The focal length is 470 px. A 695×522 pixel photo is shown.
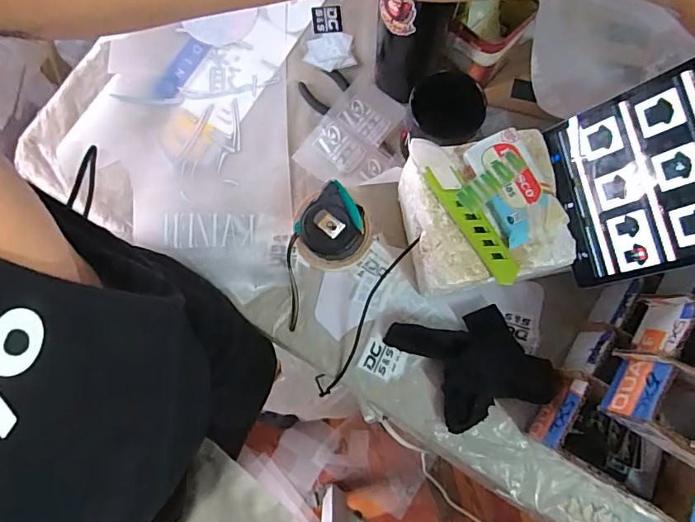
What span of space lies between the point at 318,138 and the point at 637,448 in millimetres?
494

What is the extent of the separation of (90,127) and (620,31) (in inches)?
26.41

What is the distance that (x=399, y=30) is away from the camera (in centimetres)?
46.4

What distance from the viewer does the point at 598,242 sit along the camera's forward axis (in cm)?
44.6

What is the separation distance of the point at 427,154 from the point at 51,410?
13.85 inches

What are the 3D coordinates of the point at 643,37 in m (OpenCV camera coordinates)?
(0.383, -0.289, 0.614)

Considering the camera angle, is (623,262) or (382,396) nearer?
(623,262)

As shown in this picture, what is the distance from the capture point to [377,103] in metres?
0.589

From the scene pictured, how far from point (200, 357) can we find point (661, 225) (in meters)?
0.406

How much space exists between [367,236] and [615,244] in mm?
249

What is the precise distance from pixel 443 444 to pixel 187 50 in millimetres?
570

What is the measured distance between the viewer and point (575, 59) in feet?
2.027

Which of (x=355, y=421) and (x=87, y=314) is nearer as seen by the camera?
(x=87, y=314)

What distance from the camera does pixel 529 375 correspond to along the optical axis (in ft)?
1.624

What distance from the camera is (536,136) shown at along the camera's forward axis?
1.547ft

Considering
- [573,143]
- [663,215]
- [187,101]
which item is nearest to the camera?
[663,215]

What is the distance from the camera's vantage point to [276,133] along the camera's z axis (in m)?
0.588

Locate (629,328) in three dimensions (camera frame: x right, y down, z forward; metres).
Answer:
(0.281, 0.067, 0.472)

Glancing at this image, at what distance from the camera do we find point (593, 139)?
0.449m

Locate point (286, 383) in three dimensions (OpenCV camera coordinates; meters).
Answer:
(-0.114, 0.227, 0.879)

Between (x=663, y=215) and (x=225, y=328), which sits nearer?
(x=663, y=215)

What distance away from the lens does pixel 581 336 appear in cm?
52.5

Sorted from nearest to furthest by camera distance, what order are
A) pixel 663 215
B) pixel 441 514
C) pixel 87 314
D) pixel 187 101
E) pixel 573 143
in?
1. pixel 87 314
2. pixel 663 215
3. pixel 573 143
4. pixel 187 101
5. pixel 441 514
